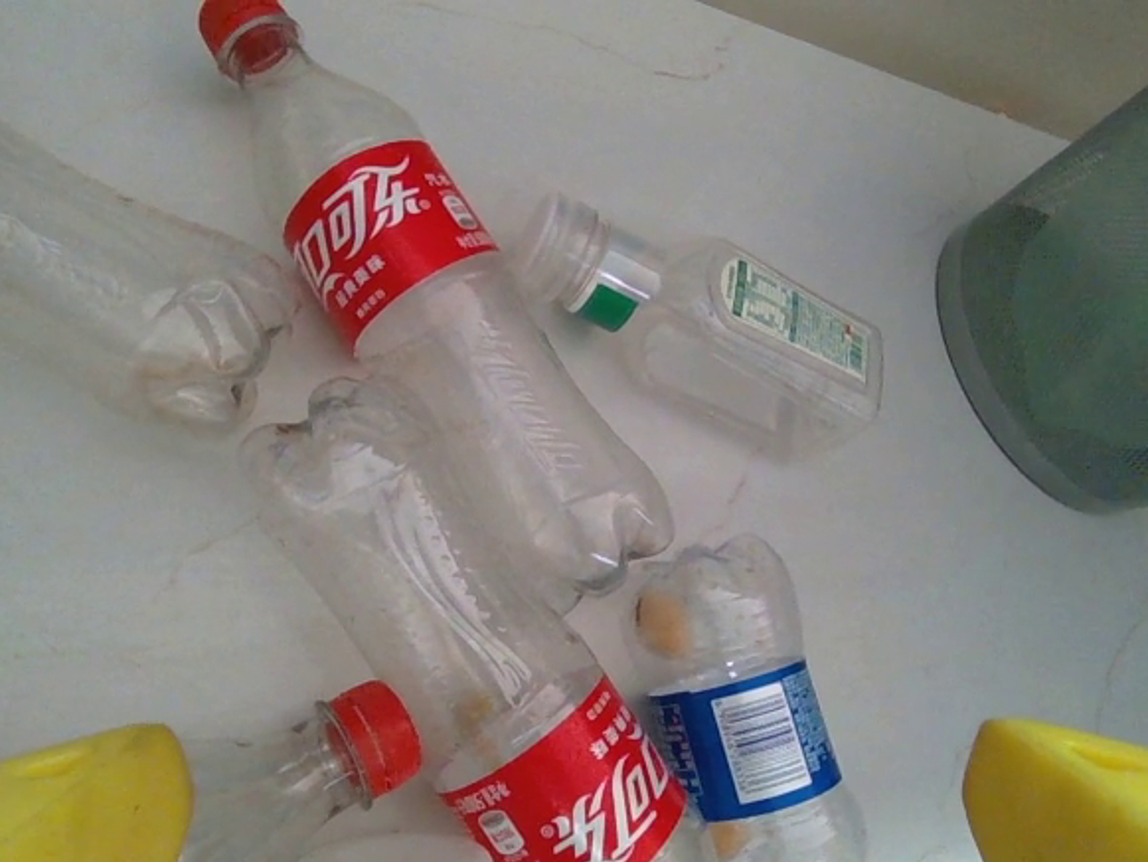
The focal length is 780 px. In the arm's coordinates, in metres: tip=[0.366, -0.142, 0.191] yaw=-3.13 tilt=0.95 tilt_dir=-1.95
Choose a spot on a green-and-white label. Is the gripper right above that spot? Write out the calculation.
Green-and-white label: at (761, 297)
Spot straight below the gripper: (339, 786)
Offset right in the picture ~ 0.142 m
Offset up in the picture ~ 0.182 m
Picture right, in the arm's axes = (cos(yaw), sin(yaw)) = (cos(-3.13), sin(-3.13)) = (-1.000, -0.012)
Picture up, in the arm's axes = (-sin(yaw), cos(yaw)) = (0.012, -1.000)
Move = offset right * picture right + offset up * picture up = 0.142 * (-1.000, -0.012) + 0.182 * (0.012, -1.000) = (-0.140, -0.184) m
New position = tip + move = (0.366, -0.142) + (-0.140, -0.184) = (0.226, -0.326) m
Length of the move = sqrt((-0.140)**2 + (-0.184)**2) = 0.231 m
Lined up (within 0.02 m)? 0.231 >= 0.02, so no
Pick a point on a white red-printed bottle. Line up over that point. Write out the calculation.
White red-printed bottle: at (554, 779)
Spot straight below the gripper: (339, 786)
Offset right in the picture ~ 0.052 m
Offset up in the picture ~ 0.002 m
Picture right, in the arm's axes = (cos(yaw), sin(yaw)) = (cos(-3.13), sin(-3.13)) = (-1.000, -0.012)
Picture up, in the arm's axes = (-sin(yaw), cos(yaw)) = (0.012, -1.000)
Move = offset right * picture right + offset up * picture up = 0.052 * (-1.000, -0.012) + 0.002 * (0.012, -1.000) = (-0.052, -0.003) m
New position = tip + move = (0.366, -0.142) + (-0.052, -0.003) = (0.314, -0.145) m
Length of the move = sqrt((-0.052)**2 + (-0.003)**2) = 0.052 m
Already lined up (within 0.02 m)? 0.052 >= 0.02, so no
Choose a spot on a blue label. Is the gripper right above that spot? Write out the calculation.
Blue label: at (747, 750)
Spot straight below the gripper: (339, 786)
Offset right in the picture ~ 0.124 m
Offset up in the picture ~ 0.012 m
Picture right, in the arm's axes = (cos(yaw), sin(yaw)) = (cos(-3.13), sin(-3.13)) = (-1.000, -0.012)
Picture up, in the arm's axes = (-sin(yaw), cos(yaw)) = (0.012, -1.000)
Move = offset right * picture right + offset up * picture up = 0.124 * (-1.000, -0.012) + 0.012 * (0.012, -1.000) = (-0.124, -0.013) m
New position = tip + move = (0.366, -0.142) + (-0.124, -0.013) = (0.242, -0.155) m
Length of the move = sqrt((-0.124)**2 + (-0.013)**2) = 0.125 m
Lined up (within 0.02 m)? 0.125 >= 0.02, so no
